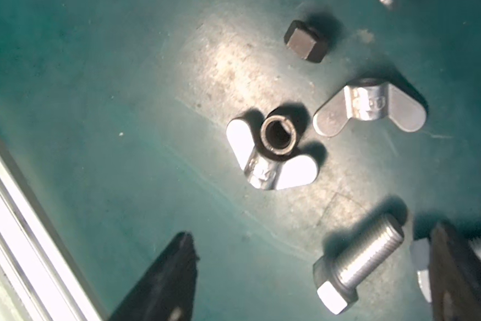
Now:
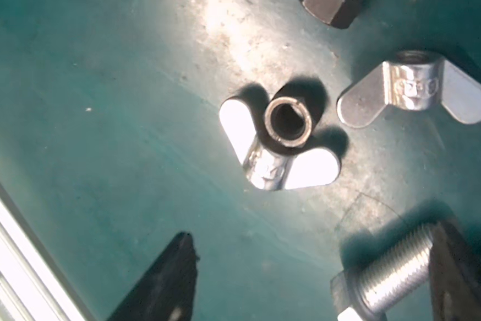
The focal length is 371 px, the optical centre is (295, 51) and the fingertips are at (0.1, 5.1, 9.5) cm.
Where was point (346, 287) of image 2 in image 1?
[325, 268]
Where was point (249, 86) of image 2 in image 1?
[249, 110]
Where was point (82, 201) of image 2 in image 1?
[110, 213]
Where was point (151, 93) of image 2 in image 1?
[172, 118]
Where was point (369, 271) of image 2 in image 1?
[342, 254]
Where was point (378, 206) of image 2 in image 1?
[350, 203]
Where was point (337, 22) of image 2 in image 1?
[311, 58]
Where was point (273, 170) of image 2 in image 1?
[267, 173]
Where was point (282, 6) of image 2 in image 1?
[274, 48]
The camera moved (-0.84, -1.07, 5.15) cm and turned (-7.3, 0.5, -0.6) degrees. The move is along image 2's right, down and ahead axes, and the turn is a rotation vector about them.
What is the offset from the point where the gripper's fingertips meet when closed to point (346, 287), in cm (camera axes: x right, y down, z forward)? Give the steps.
In image 1: (325, 268)
Lens distortion: small
With the camera's turn undone = (325, 268) rotated by (7.3, -0.5, 0.6) degrees = (318, 209)
Disparity in y = 209 - 287 = -78 px
Pixels from centre = 209 - 51 = 158 px
Depth = (focal length * move down - pixels from centre * move ahead) / disparity = (371 * (-1.07) - 158 * 5.15) / (-78) = (-396.97 - 813.7) / (-78) = -1210.67 / (-78) = 15.5 cm
Right of the camera ≈ 2.1 cm
Down from the camera ≈ 9.2 cm
From the fingertips = (right, down, depth) - fingertips = (2.1, 9.2, 15.5) - (0.1, 5.1, 9.5) = (2.0, 4.1, 6.0) cm
If I closed now, would that point be between the fingertips? no
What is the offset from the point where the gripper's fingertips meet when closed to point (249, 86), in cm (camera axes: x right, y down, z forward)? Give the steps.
In image 1: (249, 110)
Lens distortion: small, but non-square pixels can throw off triangulation
Depth ≈ 16.5 cm
Right of the camera ≈ -2.1 cm
Down from the camera ≈ 1.4 cm
From the fingertips = (right, down, depth) - fingertips = (-2.1, 1.4, 16.5) - (0.1, 5.1, 9.5) = (-2.2, -3.7, 7.0) cm
If I closed now, would that point be between the fingertips? no
